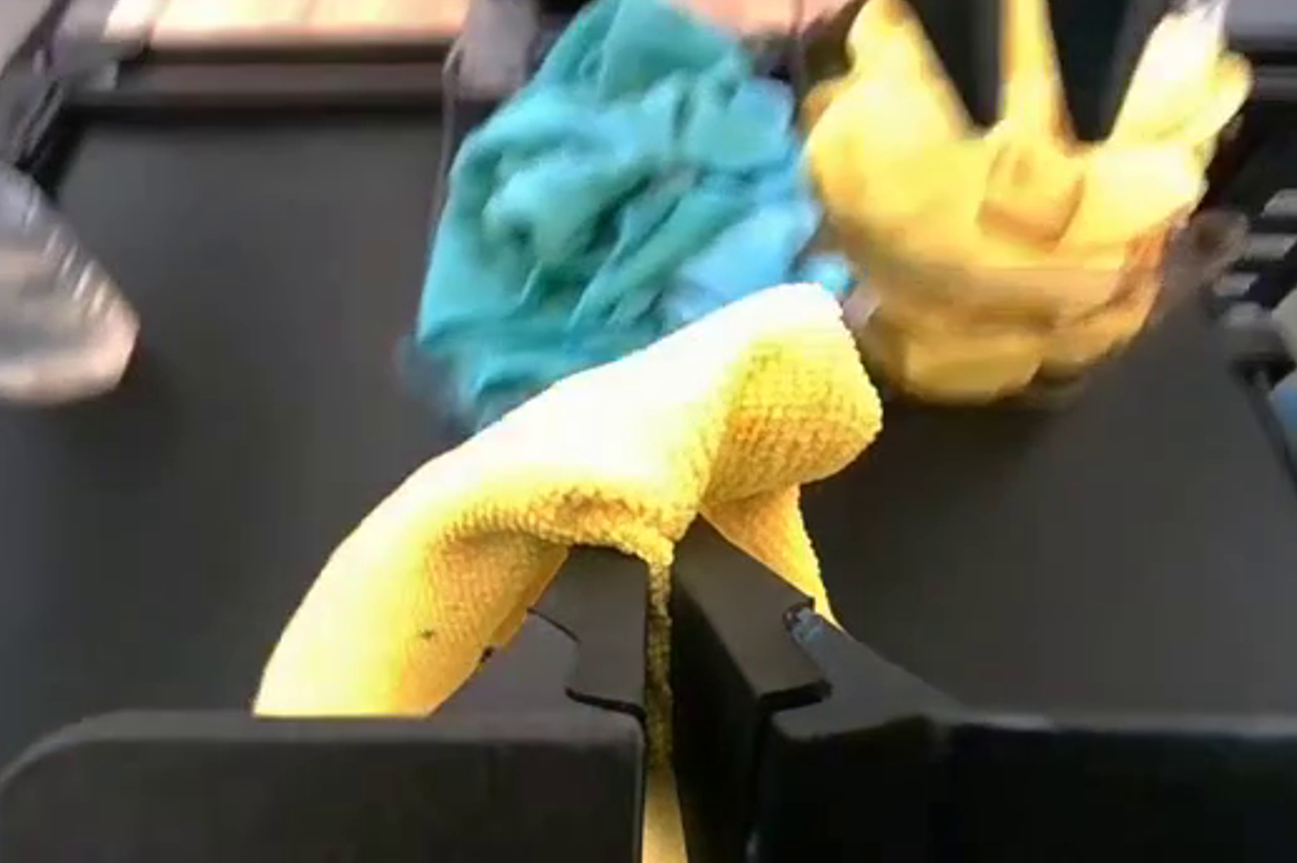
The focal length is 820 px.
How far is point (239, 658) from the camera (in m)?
0.362
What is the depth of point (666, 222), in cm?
33.3
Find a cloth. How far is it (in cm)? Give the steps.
Position in the image: (1004, 222)
Edge pixels: (811, 94), (1162, 249)
Apparent size = √((1162 - 811)² + (249 - 94)²) = 384 px
Physical size ≈ 18.0 cm
Depth = focal length · physical size / apparent size = 820 · 18.0 / 384 = 38.4 cm
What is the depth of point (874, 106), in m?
0.377
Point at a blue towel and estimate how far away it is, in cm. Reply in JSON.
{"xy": [630, 209], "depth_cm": 32.8}
